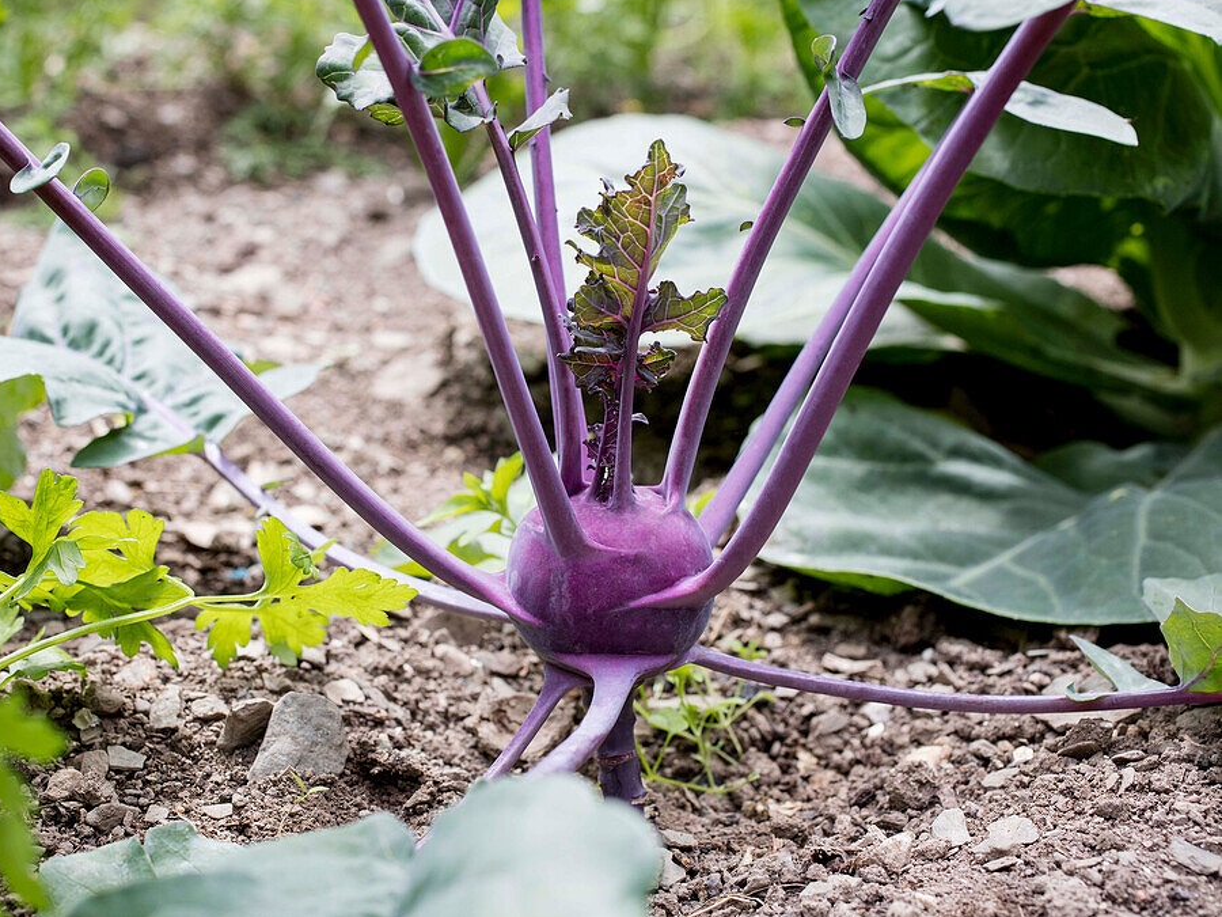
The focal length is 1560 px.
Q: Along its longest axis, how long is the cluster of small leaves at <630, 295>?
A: about 9.8 centimeters
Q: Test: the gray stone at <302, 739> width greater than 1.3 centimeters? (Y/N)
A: Y
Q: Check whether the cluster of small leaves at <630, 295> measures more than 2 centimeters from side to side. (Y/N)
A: Y
